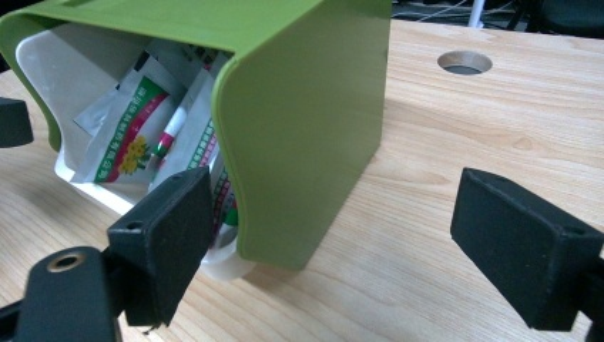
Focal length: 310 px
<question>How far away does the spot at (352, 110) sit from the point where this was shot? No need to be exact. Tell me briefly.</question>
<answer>Roughly 0.16 m from the viewpoint.</answer>
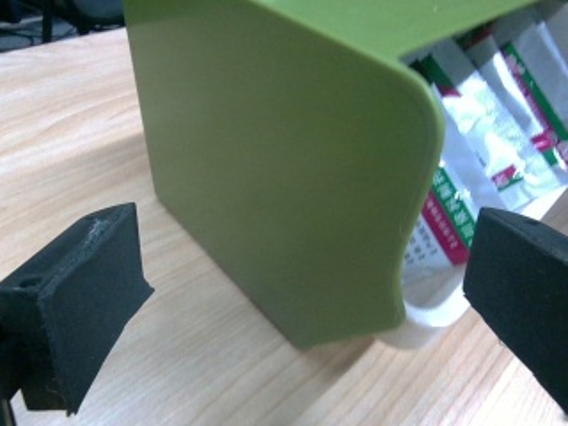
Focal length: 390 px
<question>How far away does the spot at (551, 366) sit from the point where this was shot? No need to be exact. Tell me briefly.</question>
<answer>Roughly 0.07 m from the viewpoint.</answer>
